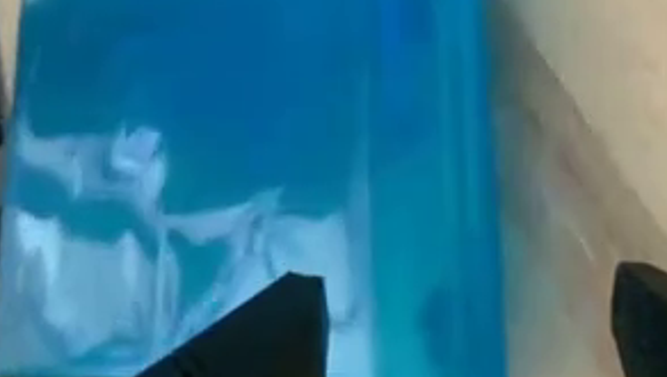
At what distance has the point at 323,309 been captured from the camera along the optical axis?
0.10 meters

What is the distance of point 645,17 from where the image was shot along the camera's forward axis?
11.9 centimetres

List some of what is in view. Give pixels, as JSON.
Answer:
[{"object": "blue case", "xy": [240, 92]}]

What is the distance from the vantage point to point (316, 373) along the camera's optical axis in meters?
0.09

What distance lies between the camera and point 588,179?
12.2 cm

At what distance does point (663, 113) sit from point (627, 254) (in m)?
0.02

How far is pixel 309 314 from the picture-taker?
0.09 metres

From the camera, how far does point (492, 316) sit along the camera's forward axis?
12.2cm

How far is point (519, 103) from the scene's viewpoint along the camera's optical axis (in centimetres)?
13.3

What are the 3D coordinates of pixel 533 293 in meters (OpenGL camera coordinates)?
(0.035, -0.018, -0.126)

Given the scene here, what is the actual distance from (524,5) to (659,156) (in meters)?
0.04

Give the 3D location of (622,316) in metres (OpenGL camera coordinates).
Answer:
(0.041, -0.018, -0.101)

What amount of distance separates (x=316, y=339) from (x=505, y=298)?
4.9 cm

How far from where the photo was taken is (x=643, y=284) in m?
0.09
